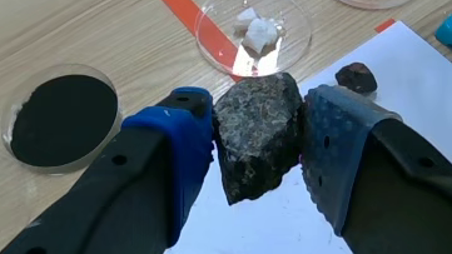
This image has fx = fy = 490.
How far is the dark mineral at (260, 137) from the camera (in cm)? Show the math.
Real span ≈ 2.5 cm
Edge pixels: (217, 144), (301, 131)
Span in pixels = √((301 - 217)² + (144 - 131)²) = 85 px
Distance from the camera = focal length × real span / span in pixels = 490 × 2.5 / 85 = 14.4 cm
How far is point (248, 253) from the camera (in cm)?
30.2
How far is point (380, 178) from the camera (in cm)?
10.9
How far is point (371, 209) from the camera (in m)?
0.114
